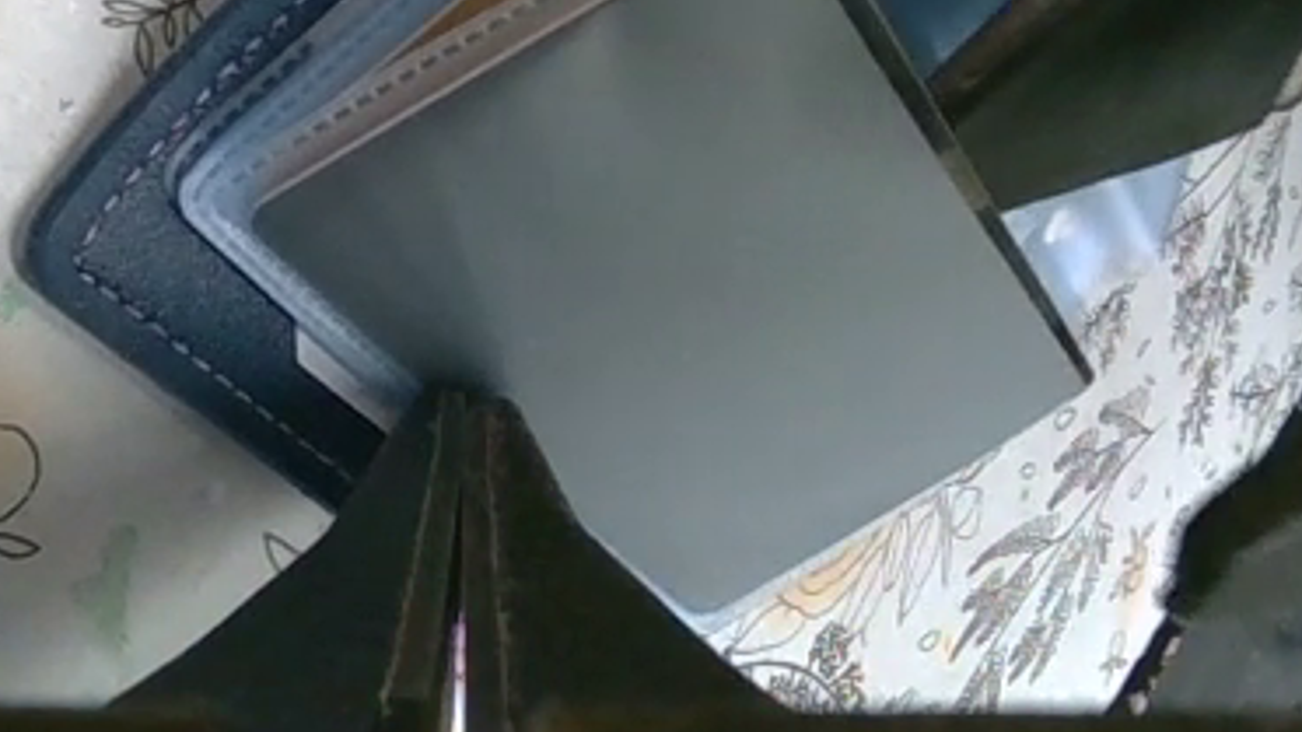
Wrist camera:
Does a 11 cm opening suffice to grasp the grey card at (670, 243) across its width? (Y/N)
Y
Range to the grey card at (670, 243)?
About 132 mm
